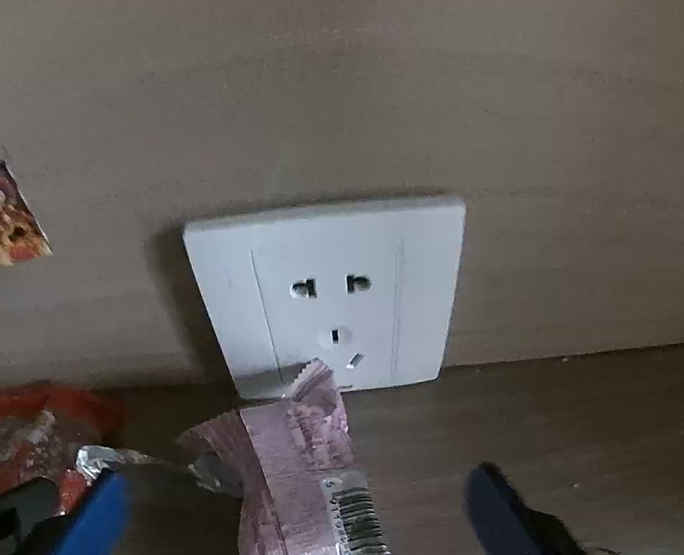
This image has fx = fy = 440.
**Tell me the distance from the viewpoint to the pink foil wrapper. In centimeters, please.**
10 cm.

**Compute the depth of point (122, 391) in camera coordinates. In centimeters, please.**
18 cm.

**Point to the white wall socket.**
(328, 293)

